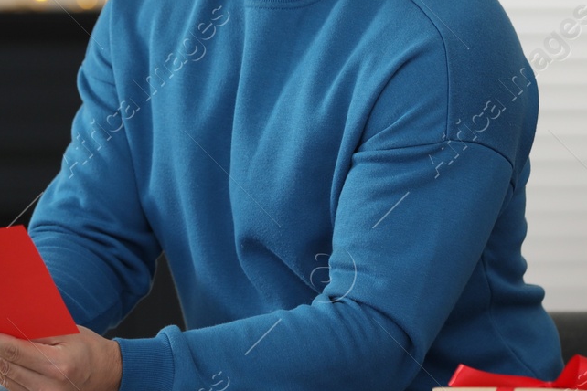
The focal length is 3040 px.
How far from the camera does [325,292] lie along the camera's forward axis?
2783 millimetres

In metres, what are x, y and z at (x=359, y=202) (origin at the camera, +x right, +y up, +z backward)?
(0.06, -0.01, -2.78)

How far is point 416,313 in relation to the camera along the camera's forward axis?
2694 mm

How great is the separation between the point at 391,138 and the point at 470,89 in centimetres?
9

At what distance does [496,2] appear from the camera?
2983 millimetres

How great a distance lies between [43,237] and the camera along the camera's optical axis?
3.28 m

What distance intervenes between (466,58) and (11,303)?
573mm

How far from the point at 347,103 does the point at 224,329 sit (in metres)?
0.34

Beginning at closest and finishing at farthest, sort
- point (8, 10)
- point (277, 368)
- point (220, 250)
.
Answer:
point (277, 368) < point (220, 250) < point (8, 10)

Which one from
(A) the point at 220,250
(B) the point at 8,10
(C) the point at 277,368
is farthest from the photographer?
(B) the point at 8,10

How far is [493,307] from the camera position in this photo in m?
3.00

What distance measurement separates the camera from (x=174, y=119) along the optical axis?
10.6 feet

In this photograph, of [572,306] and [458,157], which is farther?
[572,306]

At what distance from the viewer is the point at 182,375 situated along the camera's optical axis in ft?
8.80

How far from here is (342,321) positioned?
8.67 ft

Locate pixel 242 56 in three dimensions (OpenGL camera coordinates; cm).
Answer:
(-5, 15, -320)

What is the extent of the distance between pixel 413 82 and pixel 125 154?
60 centimetres

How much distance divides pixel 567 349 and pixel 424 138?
0.81m

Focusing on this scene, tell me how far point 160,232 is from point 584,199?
3.23 m

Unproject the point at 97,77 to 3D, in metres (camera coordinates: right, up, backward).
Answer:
(-0.23, 0.14, -3.49)

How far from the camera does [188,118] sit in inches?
126

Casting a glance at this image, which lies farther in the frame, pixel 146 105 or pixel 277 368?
pixel 146 105

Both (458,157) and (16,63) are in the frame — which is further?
(16,63)
